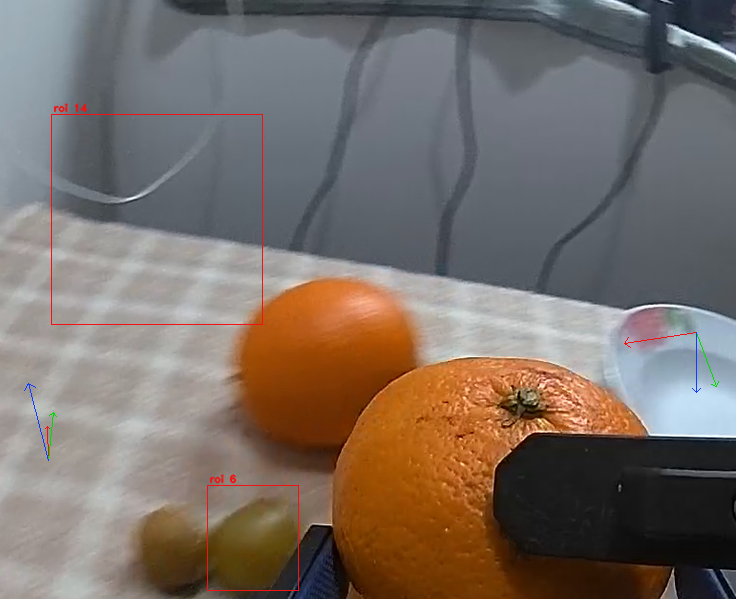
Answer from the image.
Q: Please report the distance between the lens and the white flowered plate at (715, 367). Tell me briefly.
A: The range from the camera to the white flowered plate at (715, 367) is 30.3 cm.
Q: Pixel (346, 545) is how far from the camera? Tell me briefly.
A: The distance from the camera to pixel (346, 545) is 10.2 cm.
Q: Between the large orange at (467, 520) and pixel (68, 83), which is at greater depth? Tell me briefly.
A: Of the large orange at (467, 520) and pixel (68, 83), the camera is farther from pixel (68, 83).
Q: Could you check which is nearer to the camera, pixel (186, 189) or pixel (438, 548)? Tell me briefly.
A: Between pixel (186, 189) and pixel (438, 548), the one closer to the camera is pixel (438, 548).
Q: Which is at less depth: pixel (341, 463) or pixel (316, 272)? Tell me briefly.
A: Pixel (341, 463) and pixel (316, 272) differ in depth, and the closer of them is pixel (341, 463).
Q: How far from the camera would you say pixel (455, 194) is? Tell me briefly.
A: Looking through the camera, pixel (455, 194) is about 53.0 cm away.
